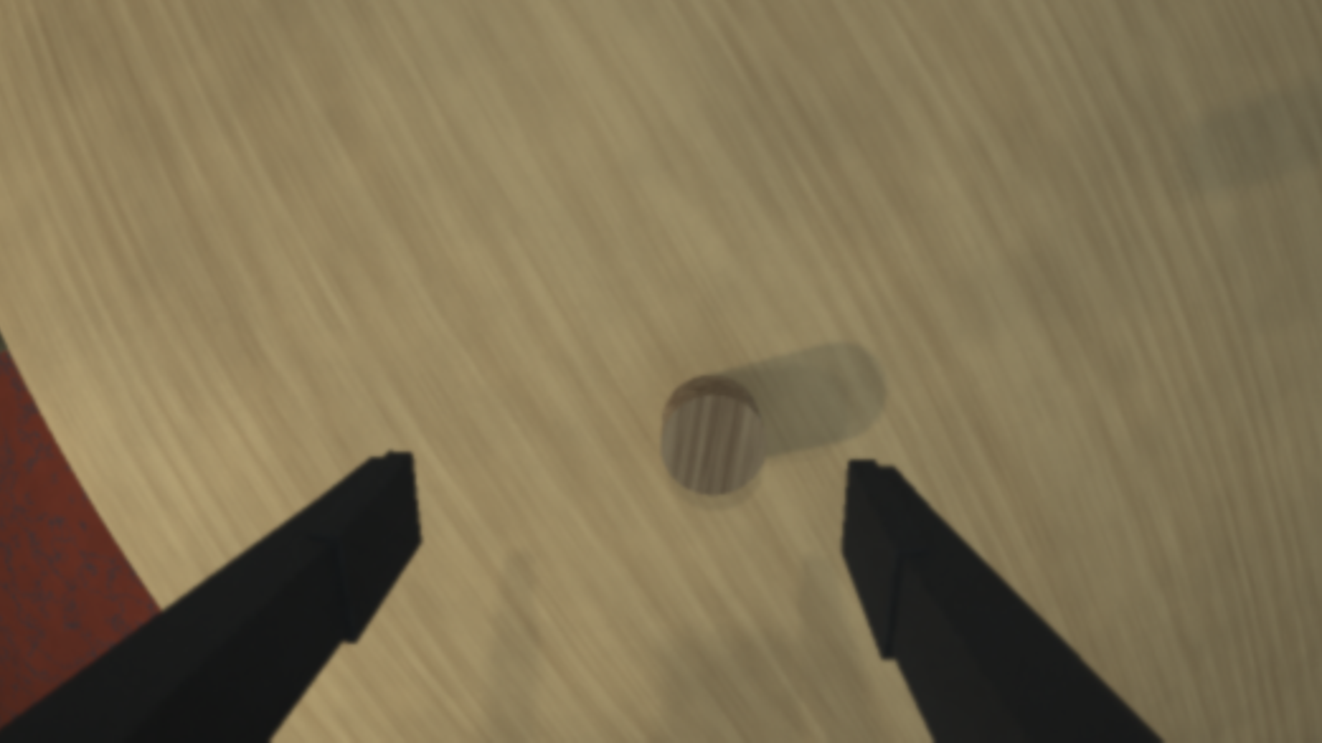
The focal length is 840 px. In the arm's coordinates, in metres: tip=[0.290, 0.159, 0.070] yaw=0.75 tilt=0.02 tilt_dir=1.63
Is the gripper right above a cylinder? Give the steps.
Cylinder: at (711, 434)
Spot straight below the gripper: (648, 363)
Error right in the picture: about 0.019 m
Error up in the picture: about -0.015 m
Picture right, in the arm's axes = (cos(yaw), sin(yaw)) = (cos(0.75), sin(0.75)) = (0.732, 0.682)
Picture up, in the arm's axes = (-sin(yaw), cos(yaw)) = (-0.682, 0.732)
Move = error right * picture right + error up * picture up = 0.019 * (0.732, 0.682) + (-0.015) * (-0.682, 0.732) = (0.024, 0.002) m
Goal = tip + move = (0.290, 0.159) + (0.024, 0.002) = (0.314, 0.161) m
Distance to move = sqrt(0.024^2 + 0.002^2) = 0.024 m
Lined up (within 0.02 m)? 0.024 >= 0.02, so no
